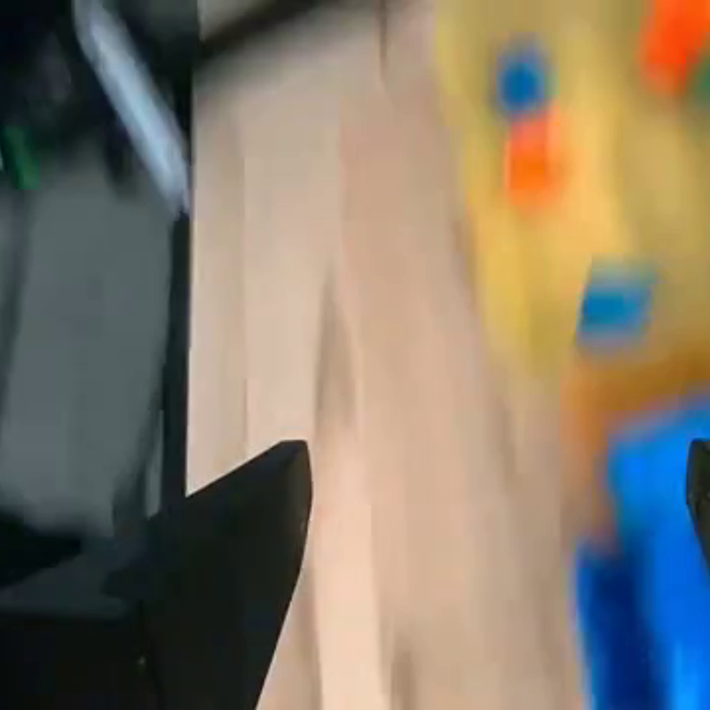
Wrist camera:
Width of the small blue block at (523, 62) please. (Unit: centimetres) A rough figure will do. 3
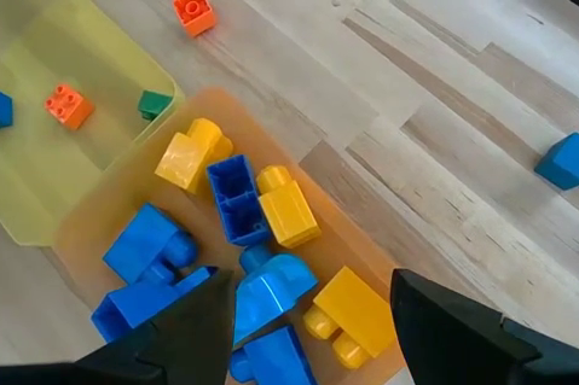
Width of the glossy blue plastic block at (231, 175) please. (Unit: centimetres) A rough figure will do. 3
